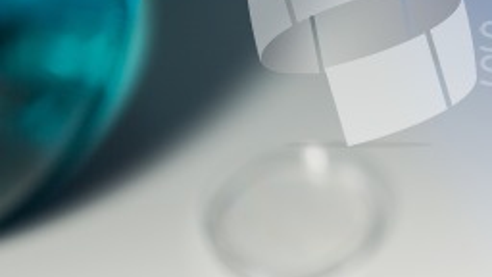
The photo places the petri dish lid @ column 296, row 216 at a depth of 64.6 centimetres.
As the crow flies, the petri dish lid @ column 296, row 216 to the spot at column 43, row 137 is 8.2 centimetres.
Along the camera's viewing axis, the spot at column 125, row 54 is 67.4 centimetres out.
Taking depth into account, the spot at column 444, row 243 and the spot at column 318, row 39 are 8.8 centimetres apart.
